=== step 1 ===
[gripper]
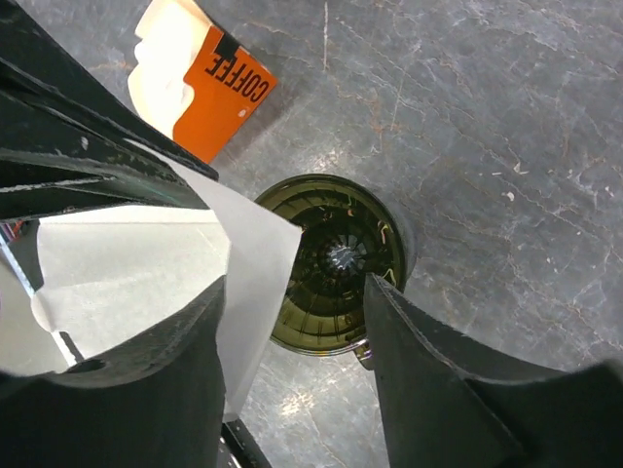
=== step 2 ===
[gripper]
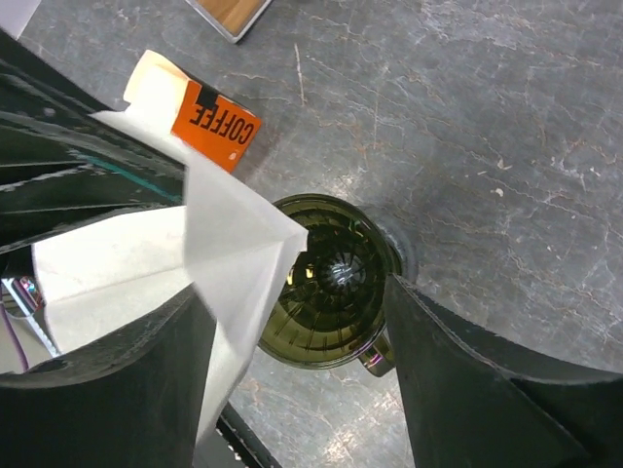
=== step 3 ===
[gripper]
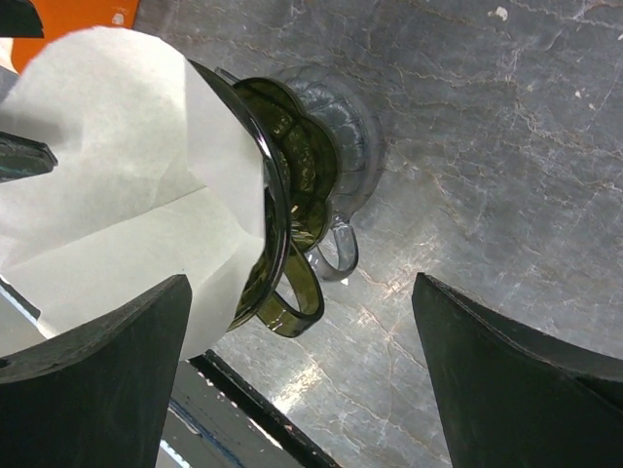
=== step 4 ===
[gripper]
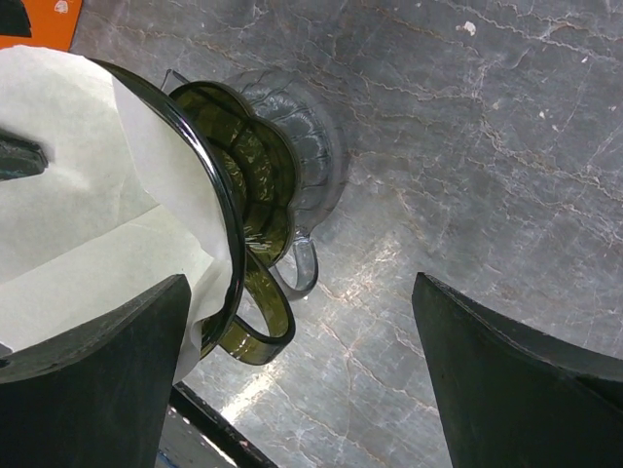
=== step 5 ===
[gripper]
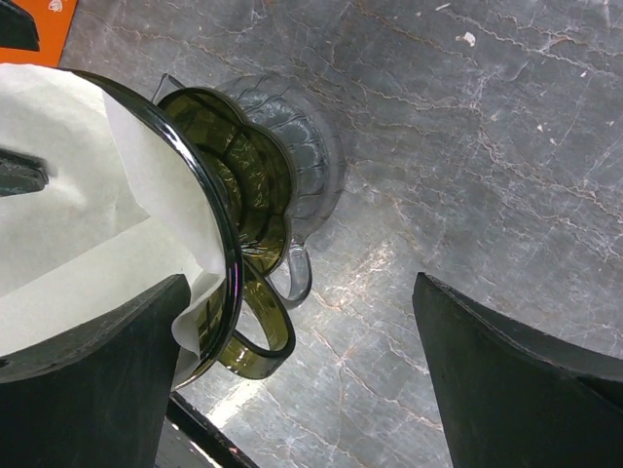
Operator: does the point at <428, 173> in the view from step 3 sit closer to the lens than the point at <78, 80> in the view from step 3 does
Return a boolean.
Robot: False
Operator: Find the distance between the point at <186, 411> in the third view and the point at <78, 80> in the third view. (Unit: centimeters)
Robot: roughly 39.4 cm
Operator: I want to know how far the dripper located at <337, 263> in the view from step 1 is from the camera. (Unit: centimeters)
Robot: Approximately 32.3 cm.
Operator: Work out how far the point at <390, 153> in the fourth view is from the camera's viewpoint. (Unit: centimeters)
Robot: Somewhere near 26.9 cm.
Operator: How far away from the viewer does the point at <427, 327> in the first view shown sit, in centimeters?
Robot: That's 9.7 cm.
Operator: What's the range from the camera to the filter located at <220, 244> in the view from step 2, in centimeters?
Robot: Its depth is about 13.8 cm.
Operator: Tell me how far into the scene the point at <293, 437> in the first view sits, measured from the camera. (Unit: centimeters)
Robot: 43.5 cm.
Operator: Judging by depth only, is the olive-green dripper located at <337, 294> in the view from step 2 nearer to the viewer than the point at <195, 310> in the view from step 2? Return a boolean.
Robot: False
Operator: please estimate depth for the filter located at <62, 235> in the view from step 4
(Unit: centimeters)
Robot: Estimated at 15.0 cm.
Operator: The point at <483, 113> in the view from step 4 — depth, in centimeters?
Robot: Somewhere near 24.9 cm.
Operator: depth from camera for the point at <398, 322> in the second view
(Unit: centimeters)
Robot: Close to 13.0 cm.
